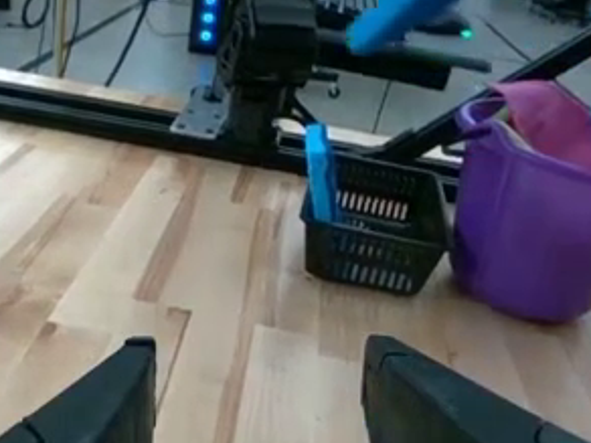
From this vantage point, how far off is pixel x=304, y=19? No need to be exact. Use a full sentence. Looking through the camera, pixel x=304, y=19 is about 0.63 meters away.
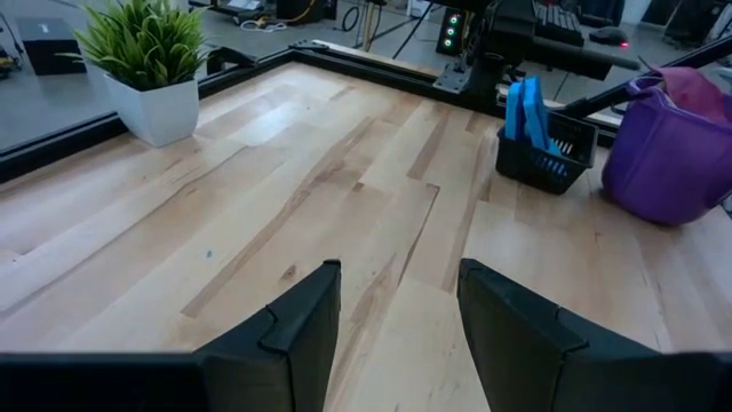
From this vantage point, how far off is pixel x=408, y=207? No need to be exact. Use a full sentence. Looking through the camera, pixel x=408, y=207 is about 0.39 meters away.
